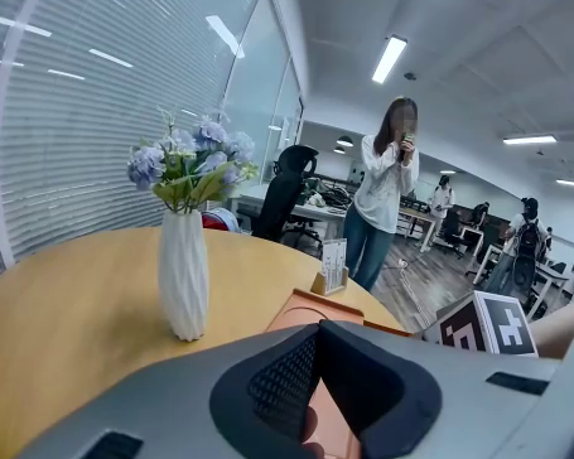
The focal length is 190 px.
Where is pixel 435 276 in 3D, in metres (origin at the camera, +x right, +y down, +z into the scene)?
(2.278, 0.765, 2.354)

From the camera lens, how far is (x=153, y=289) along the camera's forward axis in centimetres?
38.8

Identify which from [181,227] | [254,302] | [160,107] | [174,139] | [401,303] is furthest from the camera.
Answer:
[401,303]

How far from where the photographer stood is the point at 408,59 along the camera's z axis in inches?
80.17

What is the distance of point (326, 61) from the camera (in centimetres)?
267.3

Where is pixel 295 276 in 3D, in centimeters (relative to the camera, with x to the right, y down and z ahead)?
(2.4, 13.9, 54.9)

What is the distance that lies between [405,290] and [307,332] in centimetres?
239.6

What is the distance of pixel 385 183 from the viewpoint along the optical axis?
966 mm

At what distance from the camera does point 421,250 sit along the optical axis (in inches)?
134.63

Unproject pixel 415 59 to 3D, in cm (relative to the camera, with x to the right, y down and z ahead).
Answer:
(192.1, -276.8, 196.6)

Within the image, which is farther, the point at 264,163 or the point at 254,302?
the point at 264,163

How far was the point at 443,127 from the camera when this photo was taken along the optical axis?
282.6cm

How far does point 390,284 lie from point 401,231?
9.297 ft

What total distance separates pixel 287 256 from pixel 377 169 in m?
0.694

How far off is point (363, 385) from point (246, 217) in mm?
1484

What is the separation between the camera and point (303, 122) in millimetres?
3781

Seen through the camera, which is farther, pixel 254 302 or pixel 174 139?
pixel 254 302

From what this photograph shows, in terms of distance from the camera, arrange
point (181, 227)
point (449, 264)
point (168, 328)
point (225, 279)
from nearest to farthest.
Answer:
1. point (181, 227)
2. point (168, 328)
3. point (225, 279)
4. point (449, 264)

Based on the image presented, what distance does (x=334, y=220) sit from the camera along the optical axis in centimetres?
148.9

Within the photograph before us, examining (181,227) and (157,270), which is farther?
(157,270)

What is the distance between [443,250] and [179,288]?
17.311 feet

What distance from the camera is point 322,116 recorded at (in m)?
3.505

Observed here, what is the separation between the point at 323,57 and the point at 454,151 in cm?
332.5
